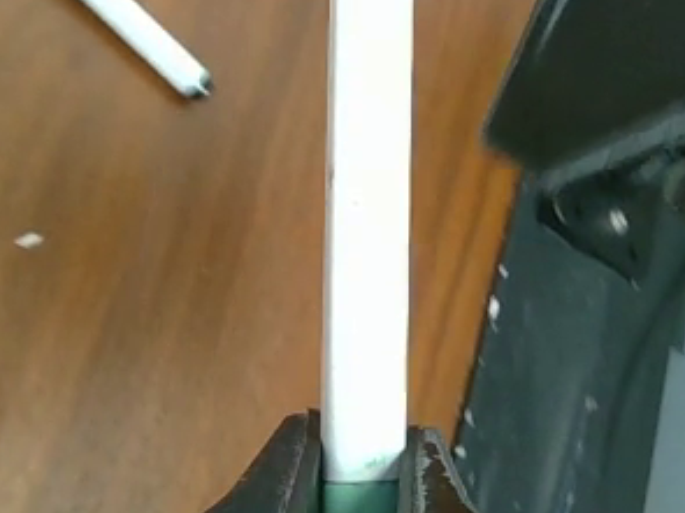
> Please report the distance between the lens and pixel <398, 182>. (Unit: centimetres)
Depth: 13.2 centimetres.
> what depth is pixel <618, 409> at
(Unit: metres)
0.376 metres.
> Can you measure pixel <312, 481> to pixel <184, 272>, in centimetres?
I get 15.9 centimetres.
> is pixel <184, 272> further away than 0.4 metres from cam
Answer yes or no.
No.
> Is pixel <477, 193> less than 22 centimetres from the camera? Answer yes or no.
No.
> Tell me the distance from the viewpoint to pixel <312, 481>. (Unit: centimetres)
Close to 11.3 centimetres.
